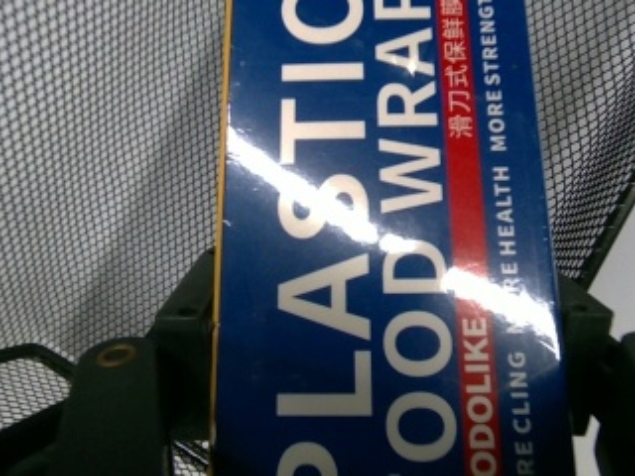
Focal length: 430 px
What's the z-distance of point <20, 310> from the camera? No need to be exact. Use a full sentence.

Relative to the camera, point <20, 310> sits at a depth of 0.21 meters.

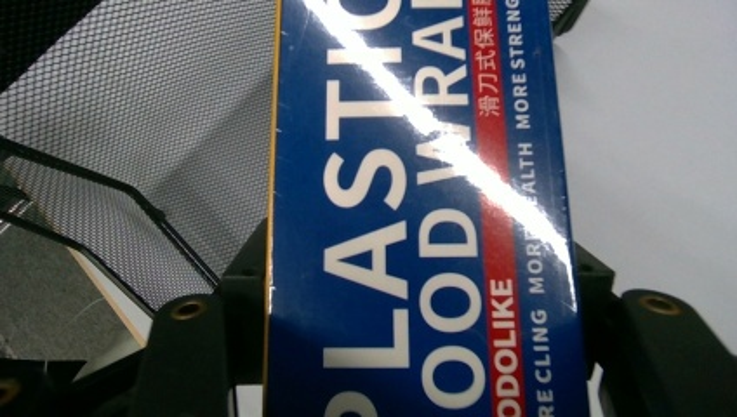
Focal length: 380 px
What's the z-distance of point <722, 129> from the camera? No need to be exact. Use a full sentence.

Relative to the camera, point <722, 129> sits at a depth of 0.25 meters.

